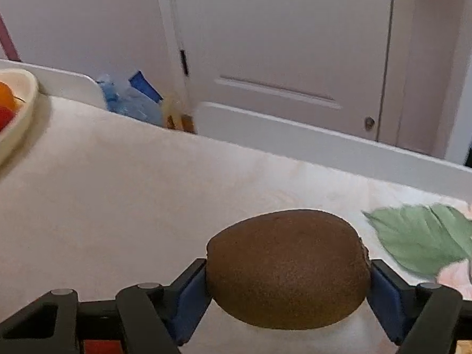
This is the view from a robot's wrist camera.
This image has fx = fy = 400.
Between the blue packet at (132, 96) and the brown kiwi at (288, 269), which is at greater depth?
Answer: The blue packet
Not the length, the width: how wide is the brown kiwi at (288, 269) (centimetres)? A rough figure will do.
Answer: 5 centimetres
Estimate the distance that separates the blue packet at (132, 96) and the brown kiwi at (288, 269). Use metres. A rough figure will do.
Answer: 1.01 metres
